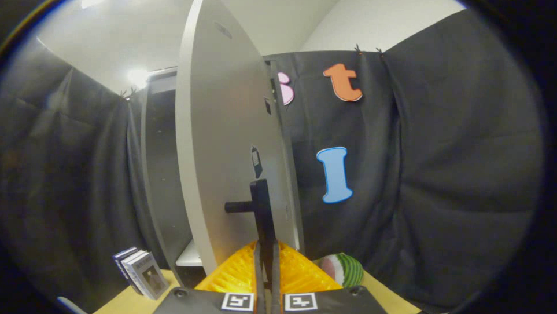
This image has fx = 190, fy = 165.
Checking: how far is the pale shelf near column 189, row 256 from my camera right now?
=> 0.435 m.
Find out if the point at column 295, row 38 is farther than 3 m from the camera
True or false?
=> False.
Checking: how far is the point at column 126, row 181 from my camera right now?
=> 0.837 m.
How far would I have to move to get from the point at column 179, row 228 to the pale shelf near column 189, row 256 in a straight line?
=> 0.107 m.
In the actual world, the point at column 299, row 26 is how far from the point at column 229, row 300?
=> 2.241 m.
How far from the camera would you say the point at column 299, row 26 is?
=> 1.538 m.
